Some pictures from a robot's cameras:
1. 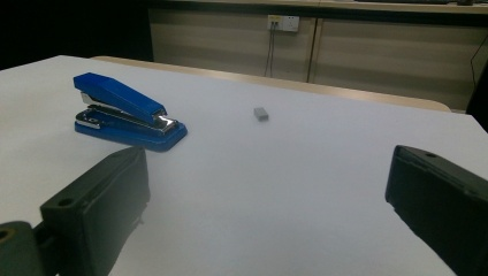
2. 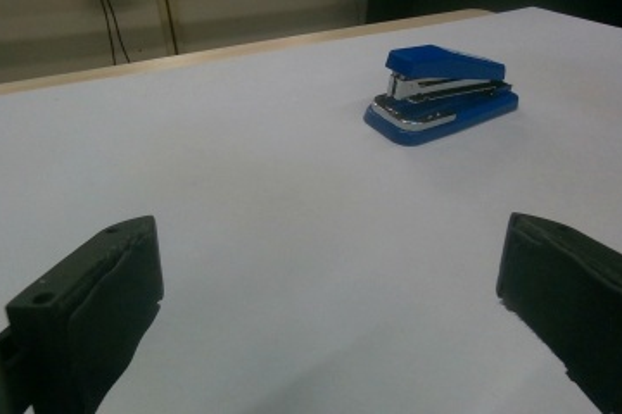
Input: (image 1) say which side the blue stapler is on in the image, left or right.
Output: left
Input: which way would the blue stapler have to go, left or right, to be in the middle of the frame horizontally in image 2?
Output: left
